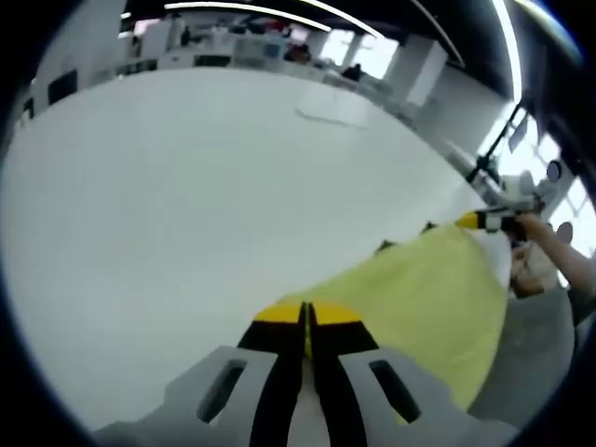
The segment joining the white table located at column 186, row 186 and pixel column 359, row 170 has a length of 9.7 in.
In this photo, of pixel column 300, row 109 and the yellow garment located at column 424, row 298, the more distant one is pixel column 300, row 109.
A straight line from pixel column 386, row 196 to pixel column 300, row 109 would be 12.0 in long.
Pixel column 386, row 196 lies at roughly 11.0 in from the camera.
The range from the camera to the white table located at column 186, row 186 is 6.6 in.
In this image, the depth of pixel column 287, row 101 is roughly 17.5 in.
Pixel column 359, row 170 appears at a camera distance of 11.8 in.
